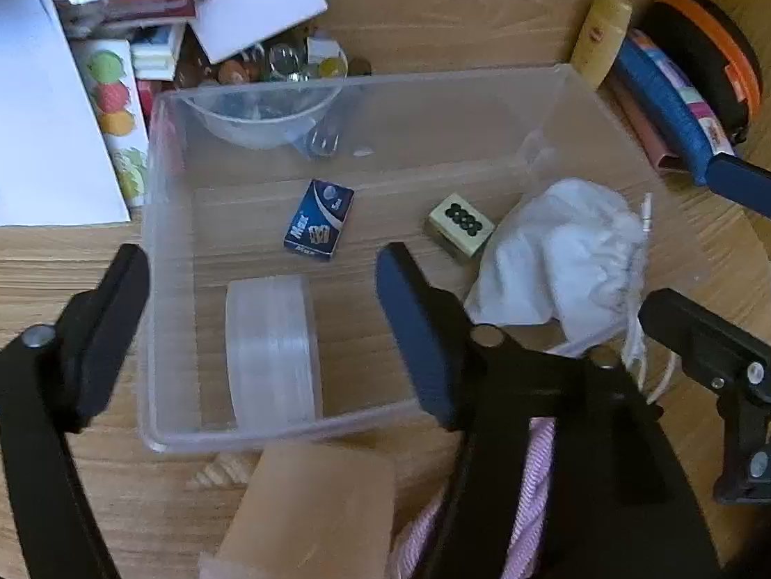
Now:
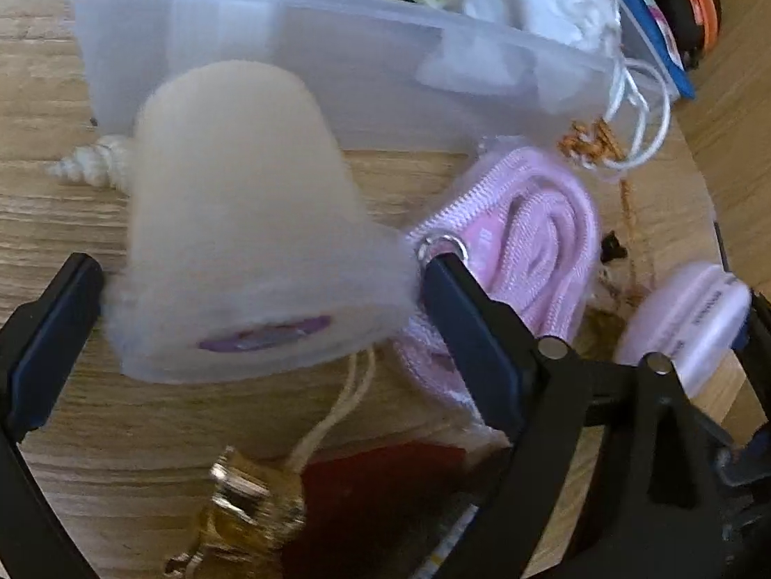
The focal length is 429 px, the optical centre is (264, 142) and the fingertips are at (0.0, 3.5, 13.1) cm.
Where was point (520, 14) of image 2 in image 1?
[547, 271]
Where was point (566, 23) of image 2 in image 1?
[593, 268]
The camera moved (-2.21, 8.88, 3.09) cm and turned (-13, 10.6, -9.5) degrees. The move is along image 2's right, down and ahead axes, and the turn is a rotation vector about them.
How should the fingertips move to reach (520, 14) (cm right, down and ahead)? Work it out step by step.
In image 1: (547, 271)
Lens distortion: too large to triangulate
Depth ≈ 15.7 cm
Right of the camera ≈ 11.2 cm
Down from the camera ≈ -5.6 cm
Offset = (right, down, depth) - fingertips = (11.2, -5.6, 15.7) - (0.0, 3.5, 13.1) = (11.2, -9.1, 2.6) cm
Between the fingers? no
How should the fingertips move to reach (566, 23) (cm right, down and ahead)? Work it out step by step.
In image 1: (593, 268)
Lens distortion: too large to triangulate
Depth ≈ 14.5 cm
Right of the camera ≈ 12.9 cm
Down from the camera ≈ -5.1 cm
Offset = (right, down, depth) - fingertips = (12.9, -5.1, 14.5) - (0.0, 3.5, 13.1) = (12.9, -8.6, 1.4) cm
Between the fingers? no
